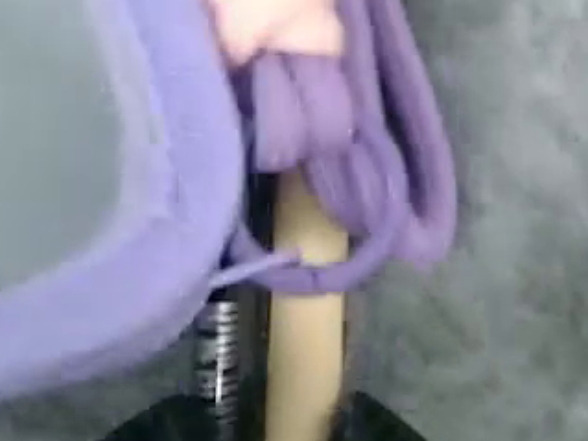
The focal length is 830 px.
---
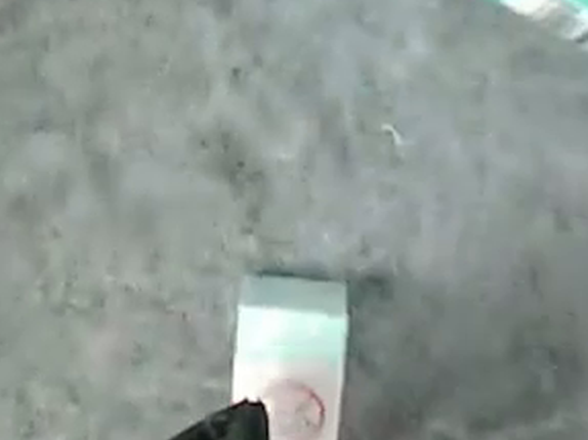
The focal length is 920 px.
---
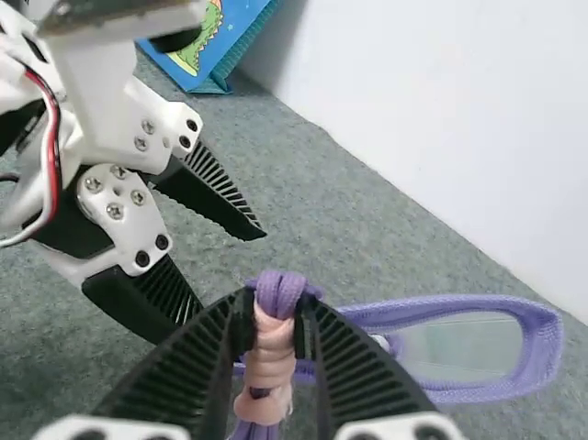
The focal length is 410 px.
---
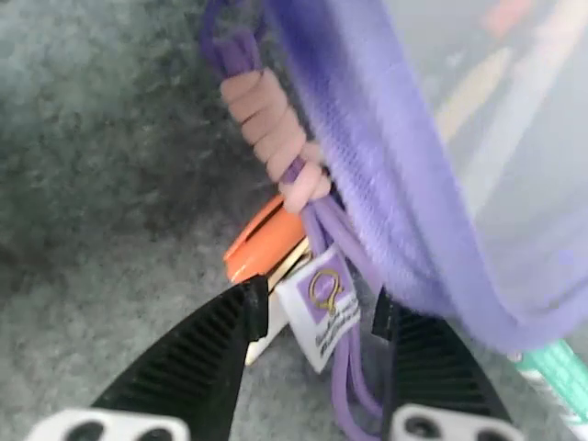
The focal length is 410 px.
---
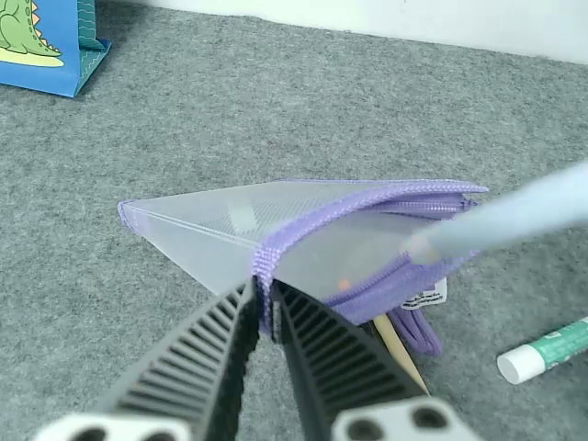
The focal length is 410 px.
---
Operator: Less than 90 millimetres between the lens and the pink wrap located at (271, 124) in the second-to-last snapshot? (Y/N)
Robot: N
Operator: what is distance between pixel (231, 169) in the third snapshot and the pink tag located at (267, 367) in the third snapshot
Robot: Estimated: 390 millimetres.
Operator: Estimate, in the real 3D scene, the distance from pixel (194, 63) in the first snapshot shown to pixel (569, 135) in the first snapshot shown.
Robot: About 56 millimetres, straight-line.
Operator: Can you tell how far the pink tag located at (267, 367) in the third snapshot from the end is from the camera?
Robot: 123 millimetres or so.
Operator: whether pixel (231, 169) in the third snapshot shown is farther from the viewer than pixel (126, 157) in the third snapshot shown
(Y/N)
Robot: Y
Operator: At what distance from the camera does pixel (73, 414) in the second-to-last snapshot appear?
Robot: The camera is 72 millimetres from pixel (73, 414) in the second-to-last snapshot.
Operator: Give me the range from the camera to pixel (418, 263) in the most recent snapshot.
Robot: Maybe 157 millimetres.
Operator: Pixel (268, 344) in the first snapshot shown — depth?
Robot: Its depth is about 118 millimetres.
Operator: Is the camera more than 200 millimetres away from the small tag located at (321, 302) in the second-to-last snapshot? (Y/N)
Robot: N
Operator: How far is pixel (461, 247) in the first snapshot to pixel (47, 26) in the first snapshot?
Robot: I'd say 69 millimetres.
